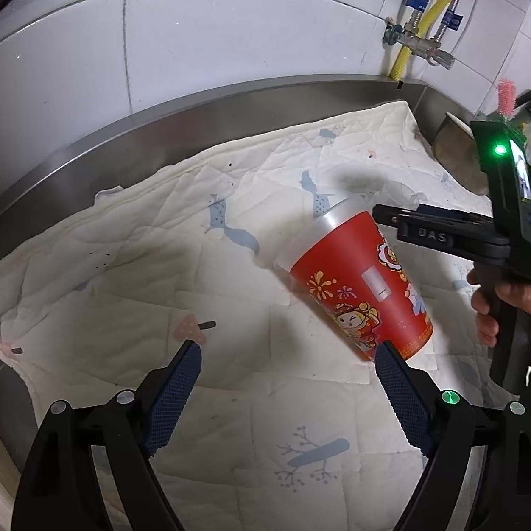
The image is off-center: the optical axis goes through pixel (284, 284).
Compute the position of the red paper cup relative to the camera in centimeters. Axis convention: x right, y down, z forward.
Answer:
(3.6, -1.0, 16.5)
